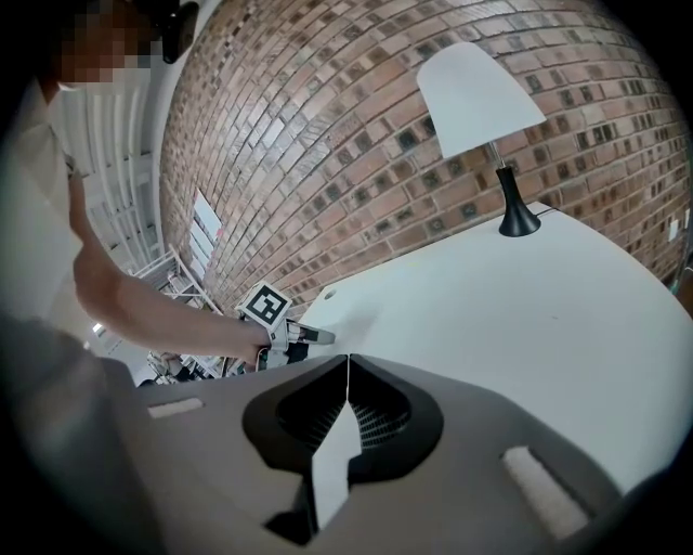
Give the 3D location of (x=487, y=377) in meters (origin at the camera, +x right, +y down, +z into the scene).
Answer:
(0.152, 0.110, 0.128)

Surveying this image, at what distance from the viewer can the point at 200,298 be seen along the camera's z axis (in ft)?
5.45

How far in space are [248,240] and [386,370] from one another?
0.92 m

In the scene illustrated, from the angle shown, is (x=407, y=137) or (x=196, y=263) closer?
(x=407, y=137)

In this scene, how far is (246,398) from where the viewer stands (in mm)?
51

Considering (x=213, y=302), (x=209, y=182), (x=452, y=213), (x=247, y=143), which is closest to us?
(x=452, y=213)

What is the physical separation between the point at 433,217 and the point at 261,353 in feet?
1.72

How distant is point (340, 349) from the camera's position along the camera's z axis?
323 mm

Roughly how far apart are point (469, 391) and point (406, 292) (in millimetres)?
306

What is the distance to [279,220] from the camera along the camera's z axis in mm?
633

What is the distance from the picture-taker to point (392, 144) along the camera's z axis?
0.36 meters

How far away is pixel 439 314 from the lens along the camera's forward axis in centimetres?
24.5

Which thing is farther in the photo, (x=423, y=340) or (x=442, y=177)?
(x=442, y=177)

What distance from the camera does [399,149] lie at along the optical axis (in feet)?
1.17

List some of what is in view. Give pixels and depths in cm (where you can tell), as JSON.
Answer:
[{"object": "white table", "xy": [520, 325]}, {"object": "lamp", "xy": [482, 103]}, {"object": "brick wall", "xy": [325, 130], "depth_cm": 38.6}]

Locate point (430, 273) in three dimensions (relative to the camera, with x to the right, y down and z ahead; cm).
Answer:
(18.7, -0.5, 34.8)

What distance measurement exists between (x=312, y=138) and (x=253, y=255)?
0.67 meters

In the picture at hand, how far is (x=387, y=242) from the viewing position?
51.9 centimetres
